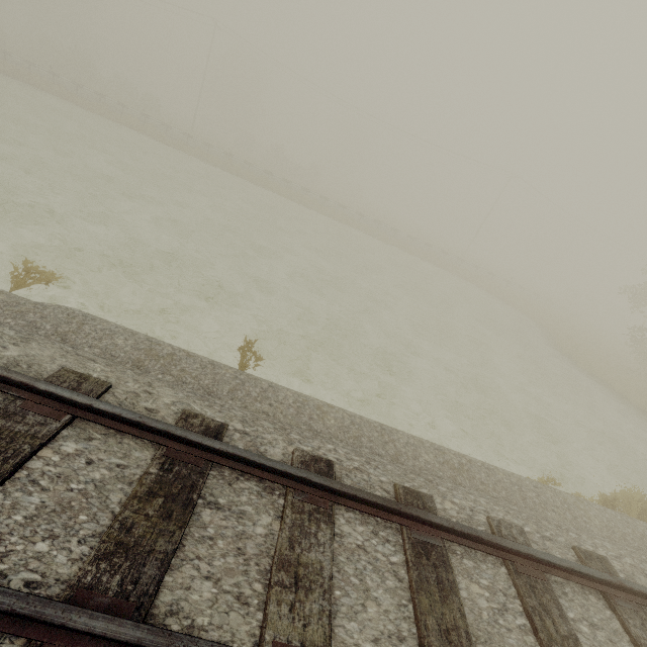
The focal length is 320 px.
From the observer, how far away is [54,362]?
147 inches

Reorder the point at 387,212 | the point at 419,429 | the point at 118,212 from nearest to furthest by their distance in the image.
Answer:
the point at 419,429, the point at 118,212, the point at 387,212

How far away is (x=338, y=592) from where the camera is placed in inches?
113

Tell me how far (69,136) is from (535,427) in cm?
2603

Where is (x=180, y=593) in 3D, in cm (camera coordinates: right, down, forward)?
(-108, 205, 245)

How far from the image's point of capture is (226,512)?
3098 millimetres

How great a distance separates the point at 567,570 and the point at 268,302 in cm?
888

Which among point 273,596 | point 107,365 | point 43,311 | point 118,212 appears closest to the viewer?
point 273,596

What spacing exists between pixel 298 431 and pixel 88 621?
2749 mm

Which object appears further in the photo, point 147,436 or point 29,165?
point 29,165

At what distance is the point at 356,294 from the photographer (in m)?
14.6

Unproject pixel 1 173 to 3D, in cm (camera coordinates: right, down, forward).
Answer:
(-1063, -496, 1068)

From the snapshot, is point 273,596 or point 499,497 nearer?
point 273,596

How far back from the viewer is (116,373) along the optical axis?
13.1 feet

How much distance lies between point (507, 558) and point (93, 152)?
76.1 ft

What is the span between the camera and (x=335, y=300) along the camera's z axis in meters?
13.0

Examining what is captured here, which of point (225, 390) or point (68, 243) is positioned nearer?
point (225, 390)

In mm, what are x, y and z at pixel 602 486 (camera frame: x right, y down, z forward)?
(7345, 4306, 8531)

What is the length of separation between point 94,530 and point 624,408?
65.3 feet

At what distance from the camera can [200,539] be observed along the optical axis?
281cm

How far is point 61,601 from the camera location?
2.13 metres

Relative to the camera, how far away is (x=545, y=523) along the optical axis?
191 inches
